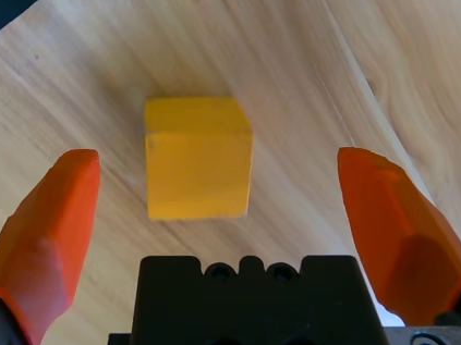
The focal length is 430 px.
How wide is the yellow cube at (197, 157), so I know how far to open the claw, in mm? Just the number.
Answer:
40
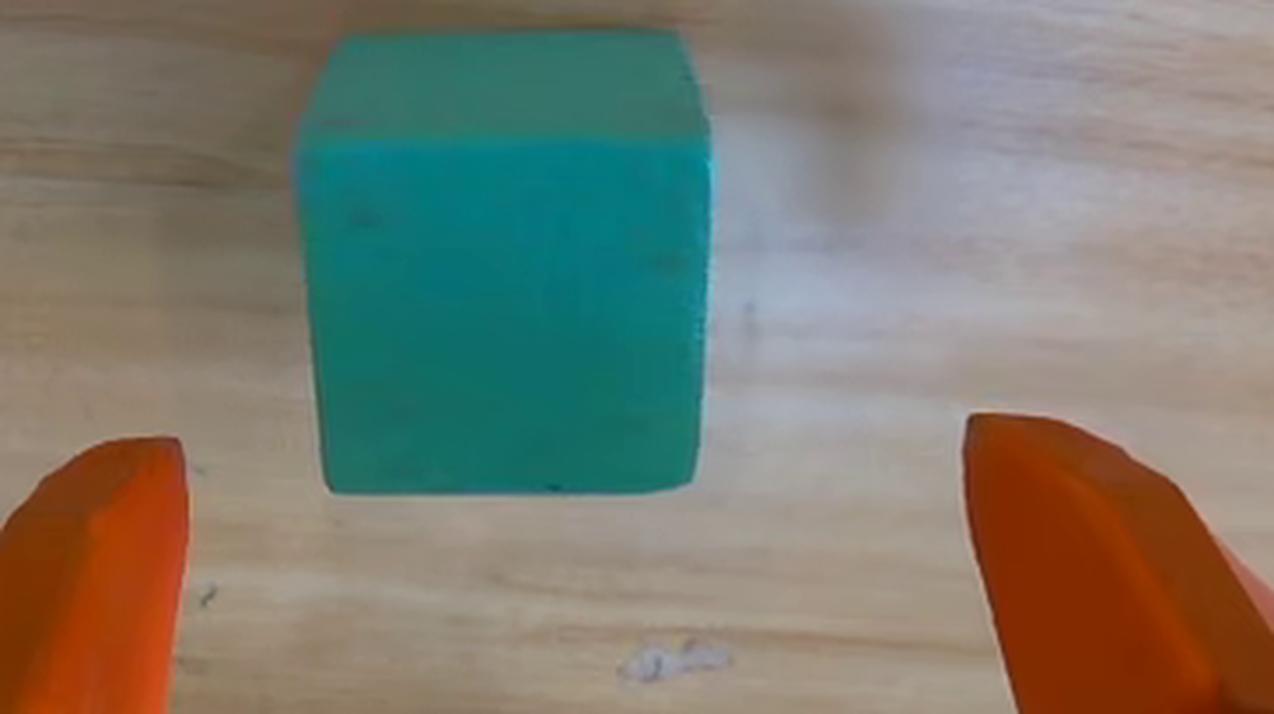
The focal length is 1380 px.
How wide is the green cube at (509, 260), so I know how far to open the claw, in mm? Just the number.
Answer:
40
